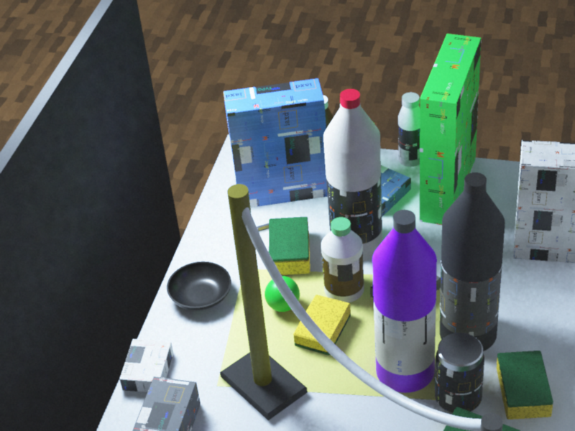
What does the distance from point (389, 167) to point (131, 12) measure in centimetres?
53.9

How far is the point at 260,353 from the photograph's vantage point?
5.443ft

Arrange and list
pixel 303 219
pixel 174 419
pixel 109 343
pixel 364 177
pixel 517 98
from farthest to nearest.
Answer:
pixel 517 98
pixel 109 343
pixel 303 219
pixel 364 177
pixel 174 419

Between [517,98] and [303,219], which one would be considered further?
[517,98]

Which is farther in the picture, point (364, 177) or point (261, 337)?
point (364, 177)

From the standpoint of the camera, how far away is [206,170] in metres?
3.289

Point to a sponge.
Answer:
(327,320)

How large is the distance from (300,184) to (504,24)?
1.942 metres

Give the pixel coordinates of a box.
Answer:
(278,141)

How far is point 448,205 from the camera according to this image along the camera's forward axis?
1926 millimetres

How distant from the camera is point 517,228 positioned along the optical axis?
1.843m

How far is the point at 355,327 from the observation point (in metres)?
1.801

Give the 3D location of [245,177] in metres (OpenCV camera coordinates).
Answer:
(-0.073, -0.066, 1.984)

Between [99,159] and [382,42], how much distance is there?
191.5 cm

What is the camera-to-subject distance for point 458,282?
1.650 meters

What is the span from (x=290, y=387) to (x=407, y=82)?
198.2cm

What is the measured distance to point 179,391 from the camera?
5.467ft

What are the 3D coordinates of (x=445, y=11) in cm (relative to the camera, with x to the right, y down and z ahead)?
(52.5, -68.0, 382.0)

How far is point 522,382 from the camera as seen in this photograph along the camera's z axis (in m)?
1.654
